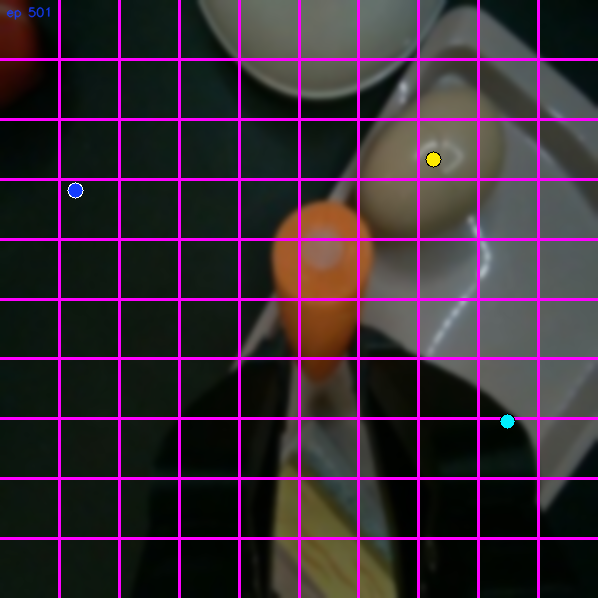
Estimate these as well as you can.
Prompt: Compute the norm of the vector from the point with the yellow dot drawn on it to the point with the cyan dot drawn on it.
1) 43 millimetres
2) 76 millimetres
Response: 2)

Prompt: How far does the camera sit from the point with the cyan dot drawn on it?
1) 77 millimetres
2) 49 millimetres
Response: 1)

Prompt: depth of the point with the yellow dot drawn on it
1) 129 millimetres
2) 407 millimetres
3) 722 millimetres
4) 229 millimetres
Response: 1)

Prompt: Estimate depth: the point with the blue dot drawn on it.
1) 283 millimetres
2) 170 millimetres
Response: 2)

